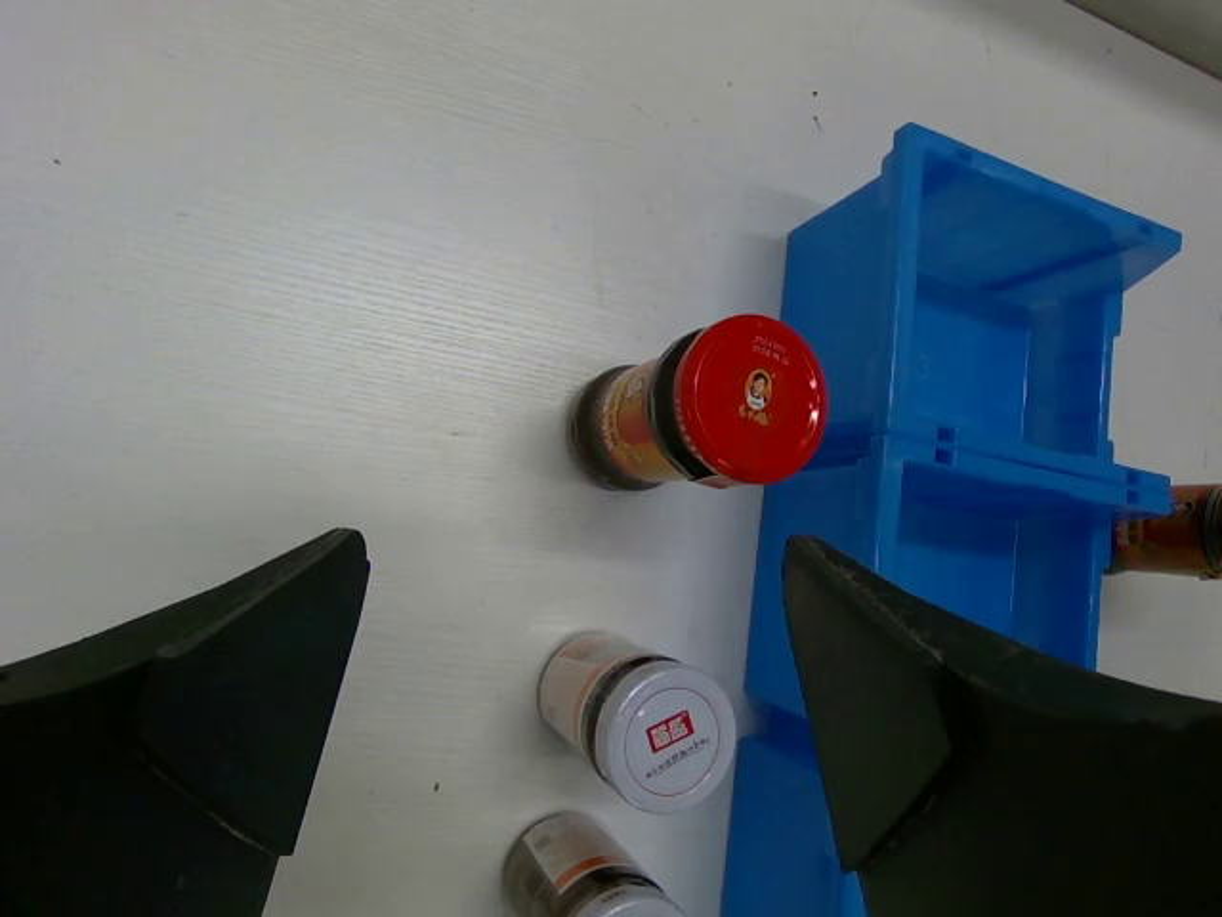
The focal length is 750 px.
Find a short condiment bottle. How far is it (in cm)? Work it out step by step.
Pixel: (646, 717)
Endpoints: (592, 763), (688, 667)
Apparent span = sqrt((688 - 592)^2 + (763 - 667)^2) = 136 px
True span ≈ 5.6 cm
Depth = focal length * true span / apparent span = 750 * 5.6 / 136 = 30.9 cm
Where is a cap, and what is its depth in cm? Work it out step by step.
Pixel: (749, 377)
Endpoints: (751, 316), (751, 482)
Apparent span = 482 - 316 = 166 px
True span ≈ 6.4 cm
Depth = focal length * true span / apparent span = 750 * 6.4 / 166 = 28.9 cm
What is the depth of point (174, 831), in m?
0.085
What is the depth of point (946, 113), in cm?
51.6
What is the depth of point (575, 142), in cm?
41.4
